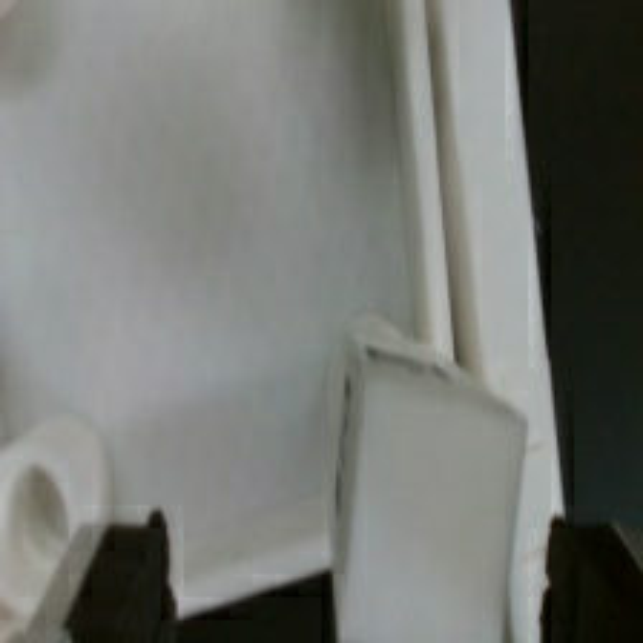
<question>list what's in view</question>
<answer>A white panel with a raised rim, a white blocky piece, a rounded white fitting with a hole, and dark gripper fingers against a dark background.</answer>
<question>Who is nearer to the camera, the round socket at x=41, y=506 or the leg at x=437, y=495? Answer in a sentence.</question>
<answer>Of the leg at x=437, y=495 and the round socket at x=41, y=506, the one nearer the lens is the leg.</answer>
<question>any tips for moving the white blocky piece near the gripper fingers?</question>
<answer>Grip it squarely on its flat sides and move it slowly so it doesn't knock the raised rim next to it.</answer>
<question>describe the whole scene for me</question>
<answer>A close, slightly blurry view looks onto a flat white panel with raised edges, set against a dark background. A white blocky piece sits at the panel's corner between two dark gripper fingers. A rounded white fitting with a hole is at the lower left.</answer>
